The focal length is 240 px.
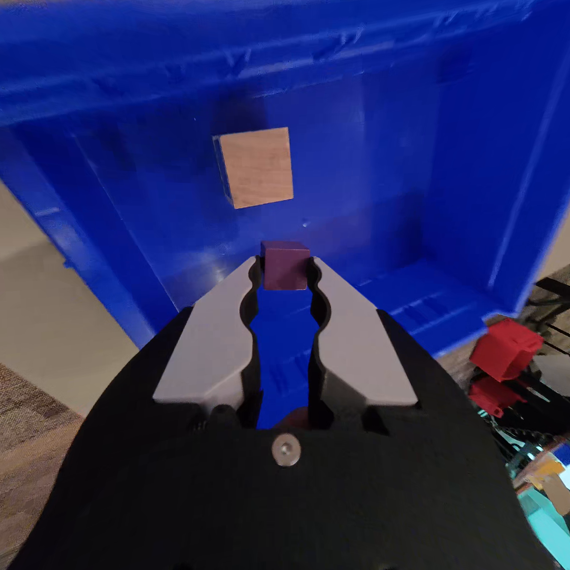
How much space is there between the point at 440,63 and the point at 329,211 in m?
0.134

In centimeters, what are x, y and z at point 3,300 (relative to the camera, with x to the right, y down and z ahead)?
(-18.8, 1.0, 16.1)

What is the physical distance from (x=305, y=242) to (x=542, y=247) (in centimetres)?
17.6

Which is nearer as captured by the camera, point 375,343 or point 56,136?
point 375,343

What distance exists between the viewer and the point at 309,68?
0.126 m

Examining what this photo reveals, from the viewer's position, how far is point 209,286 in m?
0.205

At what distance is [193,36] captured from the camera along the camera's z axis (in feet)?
0.228

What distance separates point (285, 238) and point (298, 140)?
0.243 feet

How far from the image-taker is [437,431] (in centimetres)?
5.7

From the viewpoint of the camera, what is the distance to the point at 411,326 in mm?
219

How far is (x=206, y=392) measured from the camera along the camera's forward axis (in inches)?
2.53

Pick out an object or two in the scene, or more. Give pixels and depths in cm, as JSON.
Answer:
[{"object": "blue plastic bin", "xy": [402, 152], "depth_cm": 20.9}, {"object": "purple cube", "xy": [285, 270], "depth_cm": 13.6}, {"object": "plain wooden cube", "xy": [257, 167], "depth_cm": 13.7}]

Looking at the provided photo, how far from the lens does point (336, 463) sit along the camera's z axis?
4.8 cm

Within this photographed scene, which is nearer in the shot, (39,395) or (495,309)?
(495,309)

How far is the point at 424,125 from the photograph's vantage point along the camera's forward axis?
204 millimetres

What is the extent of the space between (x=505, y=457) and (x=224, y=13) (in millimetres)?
4159

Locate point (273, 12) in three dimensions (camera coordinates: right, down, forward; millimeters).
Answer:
(-3, -78, 68)

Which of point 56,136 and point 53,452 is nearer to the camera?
point 56,136
